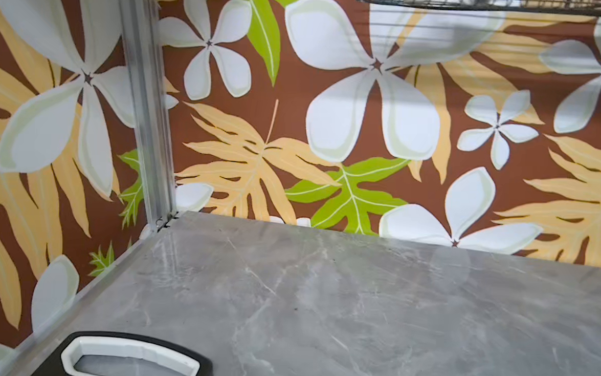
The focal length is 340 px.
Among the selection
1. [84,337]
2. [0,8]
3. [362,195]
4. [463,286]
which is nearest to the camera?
[84,337]

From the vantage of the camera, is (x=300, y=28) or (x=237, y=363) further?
(x=300, y=28)

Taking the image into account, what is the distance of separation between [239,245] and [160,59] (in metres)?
0.274

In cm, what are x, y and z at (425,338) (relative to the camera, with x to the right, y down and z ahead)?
(12.3, 14.0, 32.9)

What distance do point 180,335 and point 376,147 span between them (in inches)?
13.65

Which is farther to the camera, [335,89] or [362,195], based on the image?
[362,195]

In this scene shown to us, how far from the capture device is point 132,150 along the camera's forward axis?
1.671 ft

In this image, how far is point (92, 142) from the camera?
42.7 cm

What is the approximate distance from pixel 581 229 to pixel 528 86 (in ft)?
0.702

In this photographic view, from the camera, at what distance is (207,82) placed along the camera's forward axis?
51.3 cm

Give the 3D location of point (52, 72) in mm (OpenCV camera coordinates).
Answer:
(-257, -110, 364)

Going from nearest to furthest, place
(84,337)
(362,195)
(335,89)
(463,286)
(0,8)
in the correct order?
(84,337) < (0,8) < (463,286) < (335,89) < (362,195)

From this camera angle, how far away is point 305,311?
0.354 metres

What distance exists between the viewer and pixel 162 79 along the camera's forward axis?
0.518 meters

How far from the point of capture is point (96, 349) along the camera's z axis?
0.275m

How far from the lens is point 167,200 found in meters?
0.559

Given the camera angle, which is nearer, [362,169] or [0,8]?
[0,8]

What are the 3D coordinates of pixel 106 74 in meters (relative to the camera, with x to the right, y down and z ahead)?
(-0.246, -0.132, 0.444)

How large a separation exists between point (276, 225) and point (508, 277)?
1.042ft

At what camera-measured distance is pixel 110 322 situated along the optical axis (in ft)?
1.055

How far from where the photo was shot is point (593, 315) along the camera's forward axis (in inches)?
14.88

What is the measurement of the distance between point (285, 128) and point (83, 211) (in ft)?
0.939

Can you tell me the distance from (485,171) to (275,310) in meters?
0.348
